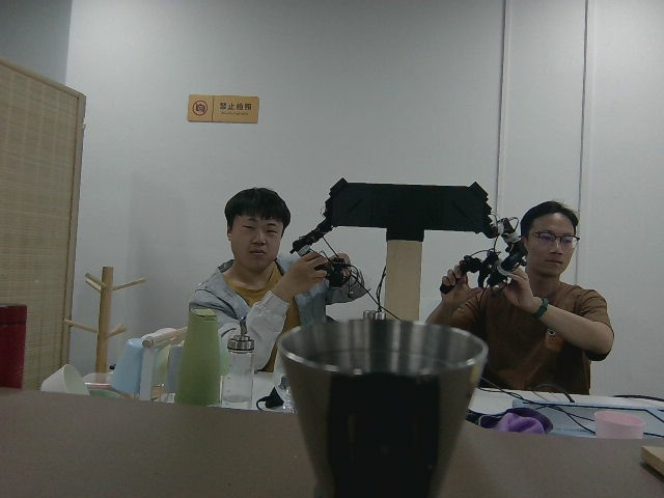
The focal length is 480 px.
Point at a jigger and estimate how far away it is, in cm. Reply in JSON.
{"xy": [365, 414], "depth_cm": 24.0}
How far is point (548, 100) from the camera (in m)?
2.583
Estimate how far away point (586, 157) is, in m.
2.543
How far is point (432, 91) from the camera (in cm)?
264.1
